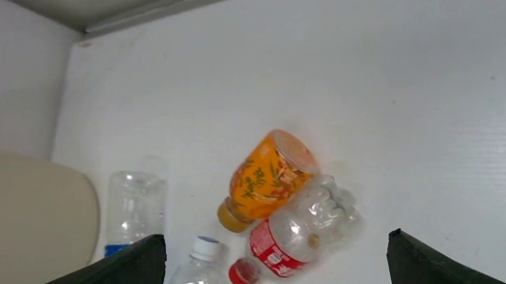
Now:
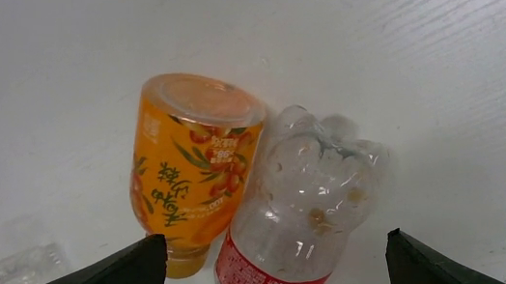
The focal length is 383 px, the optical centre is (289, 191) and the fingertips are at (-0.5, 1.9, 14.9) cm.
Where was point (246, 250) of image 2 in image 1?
[272, 227]
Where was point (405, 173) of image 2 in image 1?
[366, 234]
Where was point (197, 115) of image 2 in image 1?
[286, 156]
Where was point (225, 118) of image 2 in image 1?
[298, 163]
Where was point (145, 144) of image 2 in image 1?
[257, 155]
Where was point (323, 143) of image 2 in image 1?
[331, 196]
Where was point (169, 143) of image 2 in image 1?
[268, 161]
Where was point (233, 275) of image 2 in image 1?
[258, 236]
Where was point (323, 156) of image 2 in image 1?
[327, 201]
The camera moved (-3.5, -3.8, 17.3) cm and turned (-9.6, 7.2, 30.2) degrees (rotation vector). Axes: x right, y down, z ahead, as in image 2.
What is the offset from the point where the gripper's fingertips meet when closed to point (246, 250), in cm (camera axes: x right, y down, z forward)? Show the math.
Same point in image 1: (272, 227)
Lens distortion: small
Corrected for the turn = (272, 227) rotated by (9.6, -7.2, -30.2) degrees = (230, 182)
Disparity in y = 182 - 250 = -68 px
Pixels from centre = 182 - 191 = -9 px
Depth = (focal length * move down - pixels from centre * move ahead) / disparity = (383 * (-3.8) - (-9) * 17.3) / (-68) = (-1455.4 - (-155.7)) / (-68) = -1299.7 / (-68) = 19.1 cm
Right of the camera = (x - centre x) * depth / focal length = (246 - 289) * 19.1 / 383 = -2.1 cm
Down from the camera = (y - centre y) * depth / focal length = (250 - 191) * 19.1 / 383 = 2.9 cm
From the fingertips = (right, down, depth) - fingertips = (-2.1, 2.9, 19.1) - (-0.5, 1.9, 14.9) = (-1.6, 1.0, 4.2) cm
Would closing now pinch that exact spot? no
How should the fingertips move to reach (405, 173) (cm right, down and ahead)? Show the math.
Same point in image 1: (366, 234)
Lens distortion: small
Corrected for the turn = (366, 234) rotated by (9.6, -7.2, -30.2) degrees = (314, 141)
Disparity in x = 314 - 405 = -91 px
Pixels from centre = 314 - 289 = 25 px
Depth = (focal length * move right - pixels from centre * move ahead) / disparity = (383 * (-3.5) - 25 * 17.3) / (-91) = (-1340.5 - 432.5) / (-91) = -1773 / (-91) = 19.5 cm
Right of the camera = (x - centre x) * depth / focal length = (405 - 289) * 19.5 / 383 = 5.9 cm
Down from the camera = (y - centre y) * depth / focal length = (173 - 191) * 19.5 / 383 = -0.9 cm
From the fingertips = (right, down, depth) - fingertips = (5.9, -0.9, 19.5) - (-0.5, 1.9, 14.9) = (6.4, -2.8, 4.6) cm
Would closing now pinch that exact spot? no
